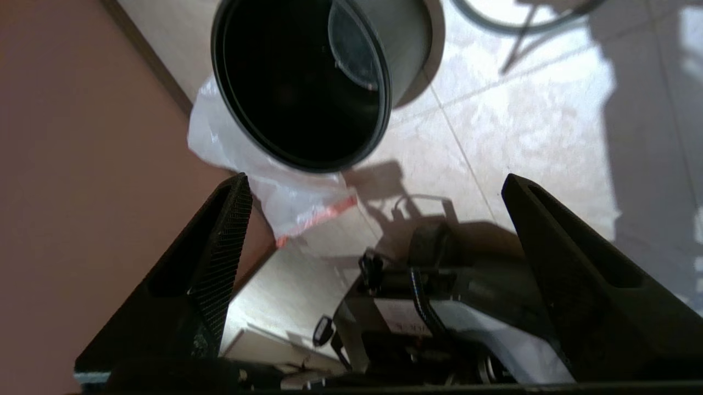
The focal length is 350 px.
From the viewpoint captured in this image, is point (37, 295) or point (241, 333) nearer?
point (37, 295)

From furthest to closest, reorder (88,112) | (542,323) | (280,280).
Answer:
(280,280) → (88,112) → (542,323)

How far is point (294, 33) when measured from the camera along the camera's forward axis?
1.876 feet

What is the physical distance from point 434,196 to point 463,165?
0.343 ft

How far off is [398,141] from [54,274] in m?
0.704

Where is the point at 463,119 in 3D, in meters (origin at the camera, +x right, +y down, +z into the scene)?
(0.201, -0.145, 0.644)

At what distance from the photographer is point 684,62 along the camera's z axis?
465 mm

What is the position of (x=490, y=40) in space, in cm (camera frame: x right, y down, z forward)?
(21.5, -25.0, 55.2)

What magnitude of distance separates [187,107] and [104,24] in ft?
0.803

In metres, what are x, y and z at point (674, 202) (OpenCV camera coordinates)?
(0.517, 0.005, 0.563)

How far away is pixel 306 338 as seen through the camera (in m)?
1.433

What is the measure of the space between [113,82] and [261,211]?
46.9 cm

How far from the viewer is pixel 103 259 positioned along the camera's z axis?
0.717 m

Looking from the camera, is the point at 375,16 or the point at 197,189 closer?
the point at 375,16

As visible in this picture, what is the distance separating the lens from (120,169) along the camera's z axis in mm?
774

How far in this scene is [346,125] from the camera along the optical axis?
0.596 metres

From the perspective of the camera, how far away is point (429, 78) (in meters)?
0.631

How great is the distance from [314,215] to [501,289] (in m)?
0.402

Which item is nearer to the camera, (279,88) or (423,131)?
(279,88)

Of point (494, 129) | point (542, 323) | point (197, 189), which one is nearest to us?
point (542, 323)

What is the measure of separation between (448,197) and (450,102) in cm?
20.7

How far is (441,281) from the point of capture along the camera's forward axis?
599 mm

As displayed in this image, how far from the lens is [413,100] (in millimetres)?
666
